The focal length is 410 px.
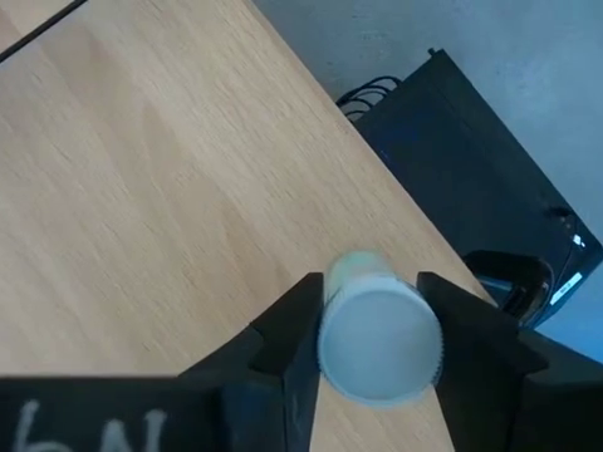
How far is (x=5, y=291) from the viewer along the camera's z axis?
144 mm

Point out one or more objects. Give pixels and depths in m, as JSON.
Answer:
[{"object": "small medicine bottle", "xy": [378, 339], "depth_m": 0.082}]

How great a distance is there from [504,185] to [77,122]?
0.649m

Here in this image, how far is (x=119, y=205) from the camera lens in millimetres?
144

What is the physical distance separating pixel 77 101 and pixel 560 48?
140.8 centimetres

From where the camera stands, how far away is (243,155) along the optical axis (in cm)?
14.5

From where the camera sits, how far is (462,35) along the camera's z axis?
113.6 centimetres

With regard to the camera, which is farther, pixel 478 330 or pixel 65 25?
pixel 65 25

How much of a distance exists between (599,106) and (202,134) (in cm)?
141.8

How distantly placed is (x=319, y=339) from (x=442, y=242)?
81 millimetres

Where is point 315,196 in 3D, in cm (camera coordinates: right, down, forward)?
(0.5, -1.1, 14.4)

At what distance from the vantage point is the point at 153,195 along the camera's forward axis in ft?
0.473

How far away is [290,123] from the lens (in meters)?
0.145

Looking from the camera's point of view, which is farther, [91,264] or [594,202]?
[594,202]

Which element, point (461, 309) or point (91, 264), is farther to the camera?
point (91, 264)

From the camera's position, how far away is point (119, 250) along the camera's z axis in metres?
0.144

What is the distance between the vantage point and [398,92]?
644mm

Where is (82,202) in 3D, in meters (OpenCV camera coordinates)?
(-0.075, -0.008, 0.144)
